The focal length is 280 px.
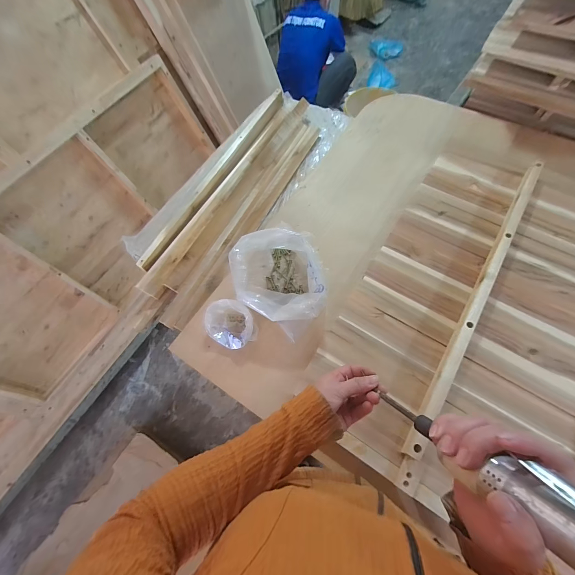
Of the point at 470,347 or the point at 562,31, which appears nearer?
the point at 470,347

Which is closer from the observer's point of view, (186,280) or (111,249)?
(186,280)

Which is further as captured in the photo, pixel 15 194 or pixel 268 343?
pixel 15 194

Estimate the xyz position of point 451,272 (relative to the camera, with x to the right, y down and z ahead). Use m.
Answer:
(0.365, -0.034, 0.633)

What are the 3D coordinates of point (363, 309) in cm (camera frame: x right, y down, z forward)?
(16.4, 4.8, 61.0)

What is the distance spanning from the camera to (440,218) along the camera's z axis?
0.69m

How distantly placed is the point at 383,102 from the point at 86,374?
60.23 inches

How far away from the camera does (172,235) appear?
752 millimetres

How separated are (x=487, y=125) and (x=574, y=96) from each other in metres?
0.21

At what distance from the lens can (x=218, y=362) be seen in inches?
23.38

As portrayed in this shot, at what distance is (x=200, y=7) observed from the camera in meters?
1.10

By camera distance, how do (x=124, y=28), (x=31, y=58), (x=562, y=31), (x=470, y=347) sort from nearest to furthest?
(x=470, y=347)
(x=562, y=31)
(x=31, y=58)
(x=124, y=28)

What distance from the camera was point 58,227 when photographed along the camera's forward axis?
3.425 ft

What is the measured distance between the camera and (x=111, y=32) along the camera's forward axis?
39.72 inches

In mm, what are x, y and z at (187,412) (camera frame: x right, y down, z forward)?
(-448, 563, 1275)

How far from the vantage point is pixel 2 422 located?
3.351 ft

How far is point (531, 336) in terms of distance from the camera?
56.3 cm

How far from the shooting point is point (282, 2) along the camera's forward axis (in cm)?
180.1

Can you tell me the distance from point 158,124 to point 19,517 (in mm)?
1675

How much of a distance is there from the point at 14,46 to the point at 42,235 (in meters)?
0.57

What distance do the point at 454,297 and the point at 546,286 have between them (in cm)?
19.4

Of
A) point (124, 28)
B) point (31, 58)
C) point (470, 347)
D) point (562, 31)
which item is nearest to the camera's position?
point (470, 347)

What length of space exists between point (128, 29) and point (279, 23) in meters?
1.28
